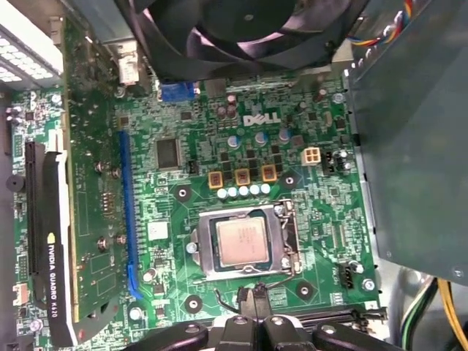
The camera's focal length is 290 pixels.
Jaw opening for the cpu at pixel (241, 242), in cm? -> Close to 3.3 cm.
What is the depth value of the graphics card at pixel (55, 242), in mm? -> Looks like 130 mm.
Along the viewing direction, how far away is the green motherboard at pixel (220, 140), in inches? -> 8.2 in from the camera.
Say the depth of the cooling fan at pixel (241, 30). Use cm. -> Close to 12.1 cm.
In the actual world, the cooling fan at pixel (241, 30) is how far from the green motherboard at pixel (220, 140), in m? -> I get 0.095 m.
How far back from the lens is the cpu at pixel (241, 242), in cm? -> Close to 19.3 cm.
